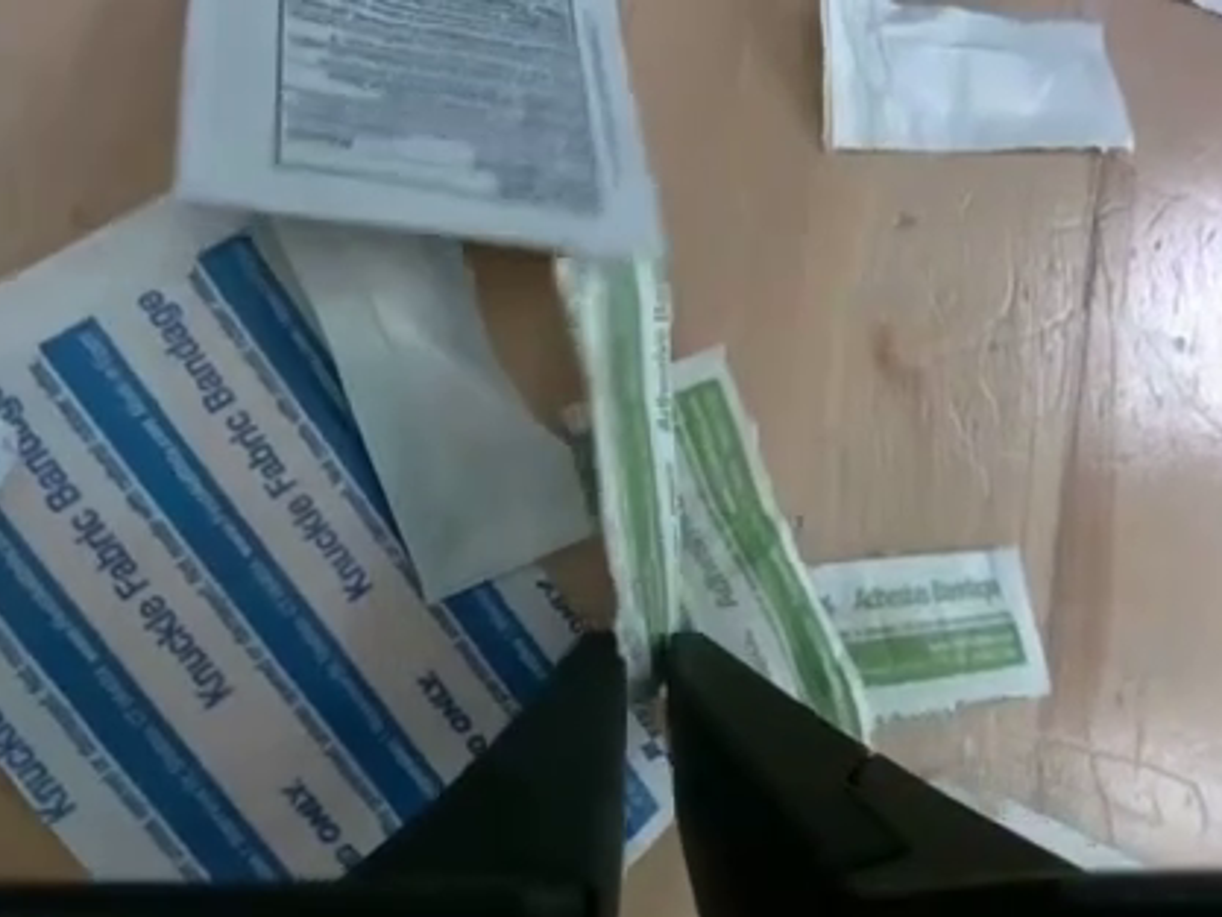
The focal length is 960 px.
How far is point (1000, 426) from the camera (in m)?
0.139
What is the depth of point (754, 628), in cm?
11.7
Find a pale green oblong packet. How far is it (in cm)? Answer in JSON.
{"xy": [616, 294], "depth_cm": 11.1}
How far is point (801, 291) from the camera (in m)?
0.129
